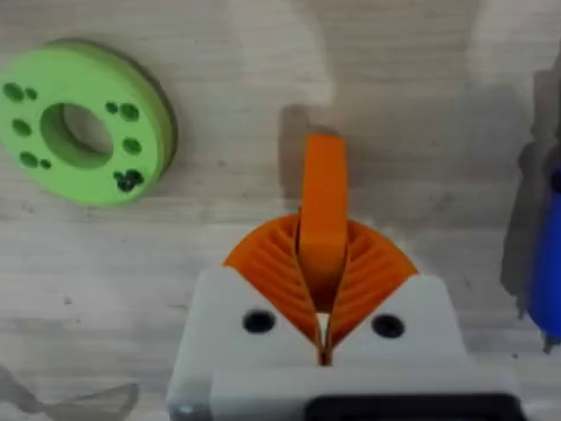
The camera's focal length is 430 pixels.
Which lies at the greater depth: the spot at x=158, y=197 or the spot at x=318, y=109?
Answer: the spot at x=158, y=197
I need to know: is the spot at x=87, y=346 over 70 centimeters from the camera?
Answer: no
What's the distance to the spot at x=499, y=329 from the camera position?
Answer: 29.7 centimeters
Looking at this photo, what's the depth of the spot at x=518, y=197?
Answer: 23.9 centimeters
